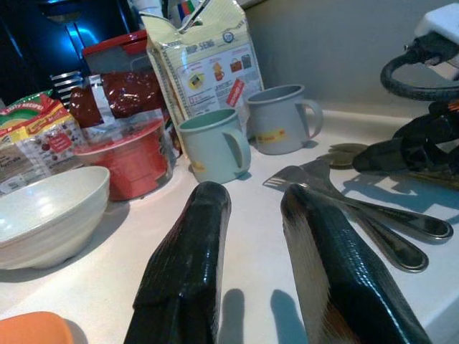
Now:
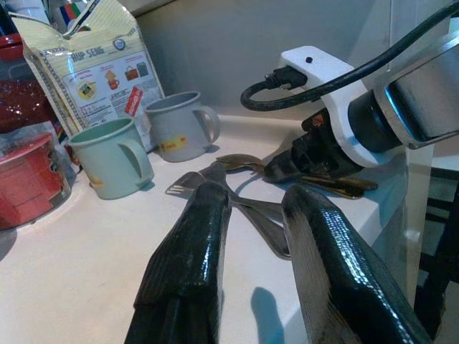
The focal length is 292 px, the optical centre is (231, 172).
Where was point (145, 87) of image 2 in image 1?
[247, 79]
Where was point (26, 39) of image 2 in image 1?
[151, 34]
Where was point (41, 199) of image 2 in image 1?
[150, 178]
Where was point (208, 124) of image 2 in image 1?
[308, 118]
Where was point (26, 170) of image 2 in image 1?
[141, 151]
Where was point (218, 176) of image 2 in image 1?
[320, 172]
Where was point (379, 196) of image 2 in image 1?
out of view
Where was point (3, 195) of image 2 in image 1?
[122, 171]
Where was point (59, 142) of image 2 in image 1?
[166, 128]
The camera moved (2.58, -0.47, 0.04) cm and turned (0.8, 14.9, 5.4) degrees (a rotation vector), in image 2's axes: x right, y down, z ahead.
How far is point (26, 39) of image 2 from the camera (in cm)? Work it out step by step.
In image 1: (151, 34)
Lens distortion: small
Corrected for the turn = (151, 34) rotated by (-0.8, -14.9, -5.4) degrees = (47, 35)
Disparity in x = 47 − 26 = 21 px
Pixels from centre = 47 − 231 = -184 px
Depth = (focal length × move right − pixels from centre × move ahead) ÷ disparity = (292 × 2.58 − (-184) × 0.04) ÷ 21 = (753.36 − (-7.36)) ÷ 21 = 760.72 ÷ 21 = 36.2 cm
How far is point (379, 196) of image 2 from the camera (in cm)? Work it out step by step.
In image 1: out of view, so can't triangulate
Depth by eye ≈ 24.8 cm
